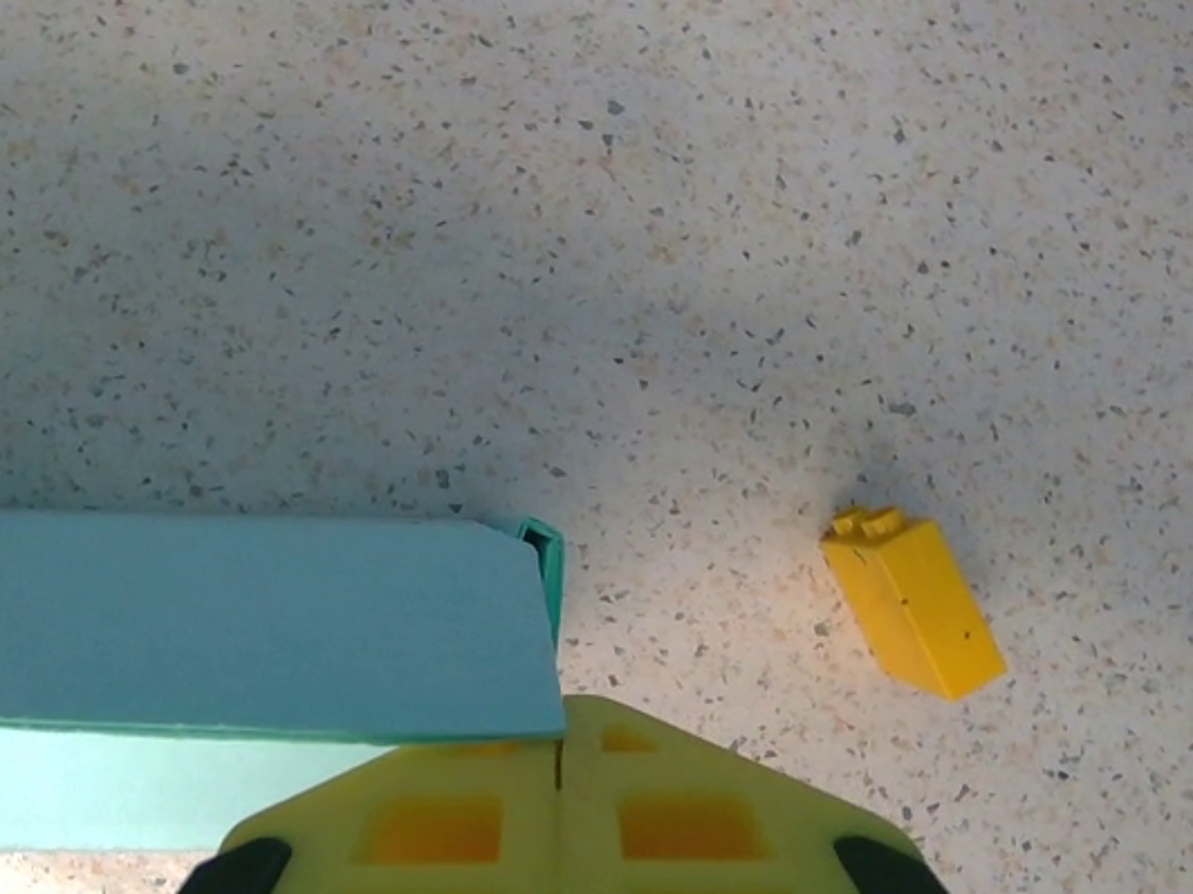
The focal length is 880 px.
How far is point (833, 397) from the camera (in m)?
0.23
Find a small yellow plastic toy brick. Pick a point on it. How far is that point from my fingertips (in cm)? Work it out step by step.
Where the fingertips would meet: pixel (559, 742), depth ≈ 9.3 cm
Small yellow plastic toy brick: pixel (918, 615), depth ≈ 19.2 cm
Ahead = object depth − fingertip depth = 19.2 − 9.3 = 9.9 cm
Right of the fingertips ≈ 8.1 cm
Down from the fingertips ≈ 0.9 cm
Straight-line distance = √(ahead² + right² + down²) = √(9.9² + 8.1² + 0.9²) = 12.8 cm
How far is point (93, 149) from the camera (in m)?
0.21
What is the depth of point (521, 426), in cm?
21.9
